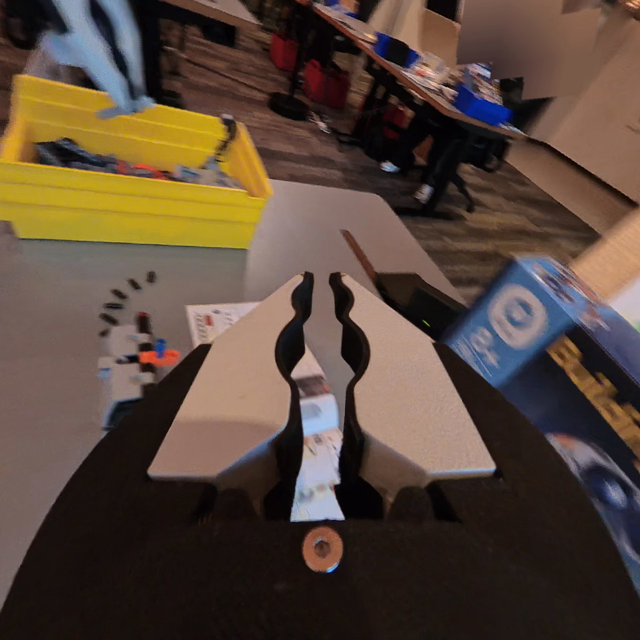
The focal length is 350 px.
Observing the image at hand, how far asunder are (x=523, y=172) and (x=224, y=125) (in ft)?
17.154

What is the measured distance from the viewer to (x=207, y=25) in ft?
4.320

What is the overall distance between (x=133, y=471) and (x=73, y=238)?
1.486 ft

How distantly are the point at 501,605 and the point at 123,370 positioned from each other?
23.0cm

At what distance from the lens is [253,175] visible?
0.494 metres

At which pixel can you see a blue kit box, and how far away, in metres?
(588, 385), 0.224 metres

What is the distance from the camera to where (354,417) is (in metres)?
0.075

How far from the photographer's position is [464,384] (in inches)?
3.24

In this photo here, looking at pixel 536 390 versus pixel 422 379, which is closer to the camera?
pixel 422 379

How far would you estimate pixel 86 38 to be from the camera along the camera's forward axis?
0.273 metres

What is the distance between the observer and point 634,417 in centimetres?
20.3

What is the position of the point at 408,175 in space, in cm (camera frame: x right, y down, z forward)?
(79.2, -129.7, 302.6)

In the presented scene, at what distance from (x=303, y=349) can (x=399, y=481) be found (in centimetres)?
5.2

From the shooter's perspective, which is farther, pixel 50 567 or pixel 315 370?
pixel 315 370

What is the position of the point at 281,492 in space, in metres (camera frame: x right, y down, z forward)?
(-0.032, 0.145, 0.304)

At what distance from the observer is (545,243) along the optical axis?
3.061 meters

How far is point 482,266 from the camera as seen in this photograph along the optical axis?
7.658 feet

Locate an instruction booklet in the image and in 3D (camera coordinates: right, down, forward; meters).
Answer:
[210, 317], at (-0.127, -0.004, 0.413)

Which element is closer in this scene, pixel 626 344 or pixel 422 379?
pixel 422 379
